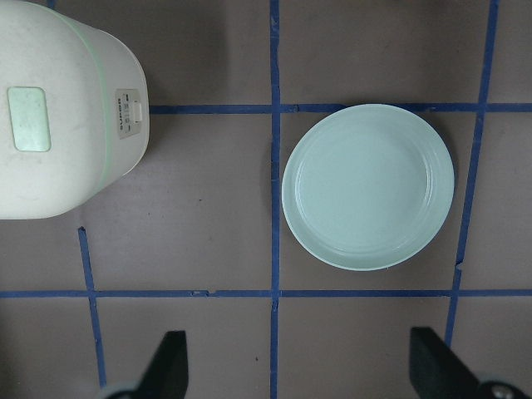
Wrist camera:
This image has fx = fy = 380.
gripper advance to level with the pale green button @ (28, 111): 12.0 centimetres
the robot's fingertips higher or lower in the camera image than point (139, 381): higher
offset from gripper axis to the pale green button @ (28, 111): 18.0 centimetres to the left and 11.0 centimetres up
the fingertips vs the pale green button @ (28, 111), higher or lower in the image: lower
